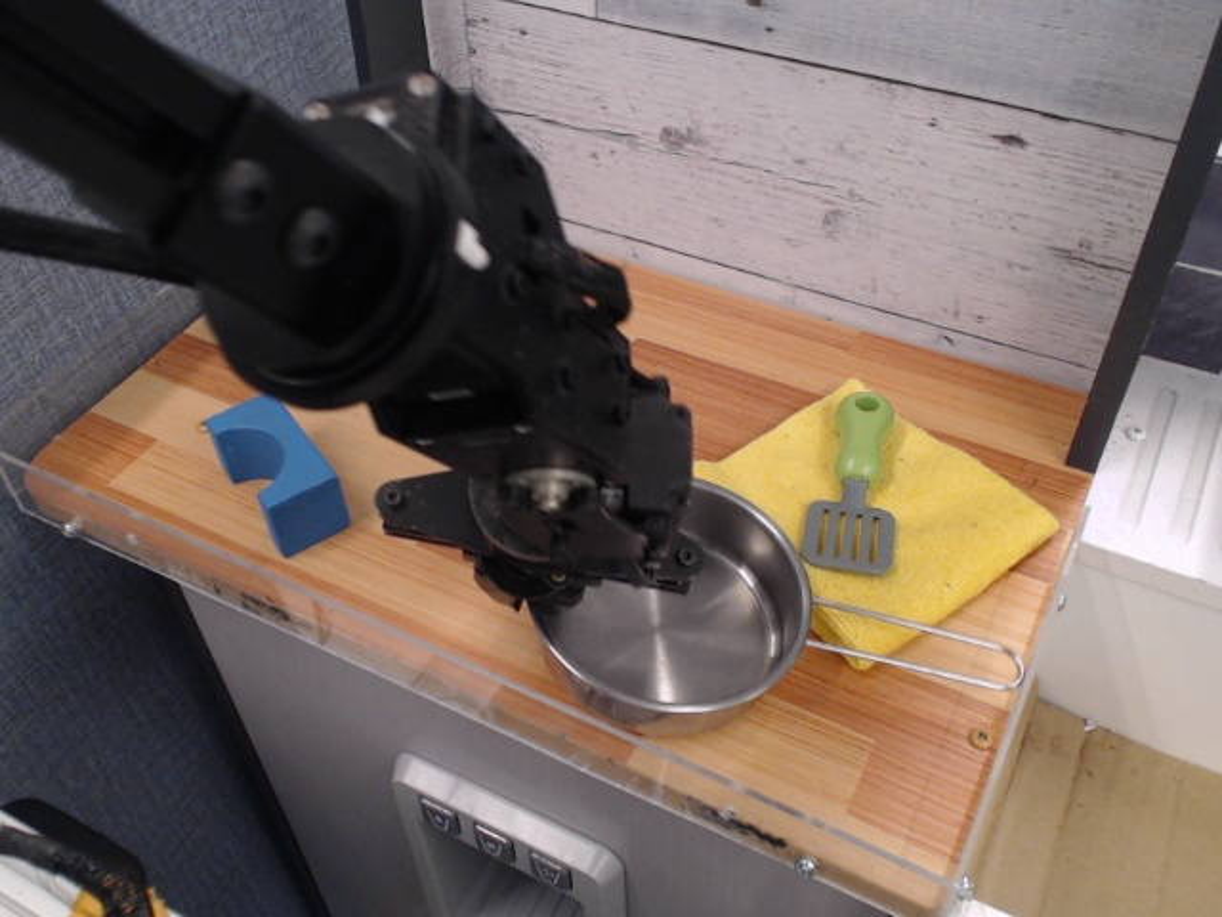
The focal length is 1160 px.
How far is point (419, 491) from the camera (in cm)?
36.0
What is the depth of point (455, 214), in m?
0.177
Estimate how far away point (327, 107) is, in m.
0.204
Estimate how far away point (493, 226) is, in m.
0.203
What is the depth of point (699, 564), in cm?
36.1
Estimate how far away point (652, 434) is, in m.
0.289
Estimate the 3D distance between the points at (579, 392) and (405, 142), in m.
0.060
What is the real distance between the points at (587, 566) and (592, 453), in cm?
12.7
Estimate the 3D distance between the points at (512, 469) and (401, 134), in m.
0.077
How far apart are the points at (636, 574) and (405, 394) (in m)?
0.158
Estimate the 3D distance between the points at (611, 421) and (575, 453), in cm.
1.0
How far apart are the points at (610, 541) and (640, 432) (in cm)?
2.8
